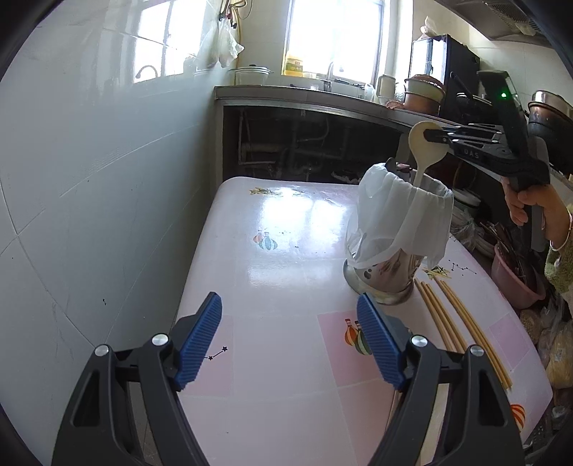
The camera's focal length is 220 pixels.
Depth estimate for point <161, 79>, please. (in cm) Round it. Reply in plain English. From the lens, point <161, 79> is about 42 centimetres away.
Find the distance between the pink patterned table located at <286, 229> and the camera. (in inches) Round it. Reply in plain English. The estimated depth of the pink patterned table located at <286, 229> from the camera is 16 inches.
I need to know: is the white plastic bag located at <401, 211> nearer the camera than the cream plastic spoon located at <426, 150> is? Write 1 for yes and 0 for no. 1
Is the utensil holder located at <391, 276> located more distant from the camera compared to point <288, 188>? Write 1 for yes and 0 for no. 0
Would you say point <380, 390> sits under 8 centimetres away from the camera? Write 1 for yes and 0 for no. 0
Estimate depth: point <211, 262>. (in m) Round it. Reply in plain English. The range from the camera to point <211, 262> is 0.32 metres.
